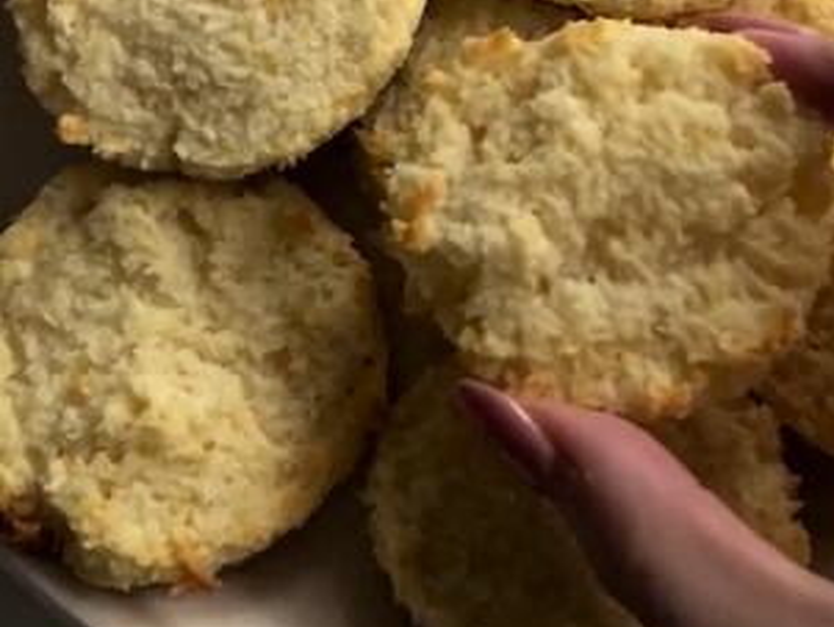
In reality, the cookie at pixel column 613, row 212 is six centimetres wide.
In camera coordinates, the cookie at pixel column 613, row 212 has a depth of fifty-three centimetres.
